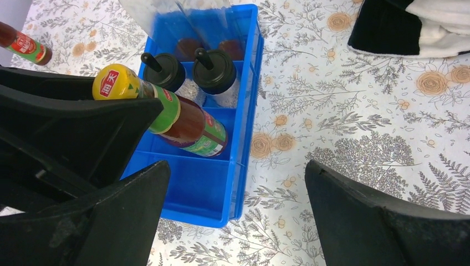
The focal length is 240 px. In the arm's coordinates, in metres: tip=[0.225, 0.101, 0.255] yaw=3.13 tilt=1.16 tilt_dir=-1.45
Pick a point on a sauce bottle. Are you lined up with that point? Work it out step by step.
Sauce bottle: pixel (188, 128)
Where the gripper would land if it went straight down: (281, 186)
Offset right in the image ≈ -0.072 m
Offset up in the image ≈ 0.049 m
Image right, in the arm's axes = (cos(yaw), sin(yaw)) = (cos(3.13), sin(3.13)) = (-1.000, 0.012)
Image up, in the arm's axes = (-sin(yaw), cos(yaw)) = (-0.012, -1.000)
Move = offset right · image right + offset up · image up = -0.072 · (-1.000, 0.012) + 0.049 · (-0.012, -1.000) = (0.071, -0.050) m
Goal = tip + move = (0.225, 0.101) + (0.071, -0.050) = (0.296, 0.051) m
Distance to move = √(0.071² + (-0.050)²) = 0.087 m
Lined up (within 0.02 m)? 0.087 ≥ 0.02, so no
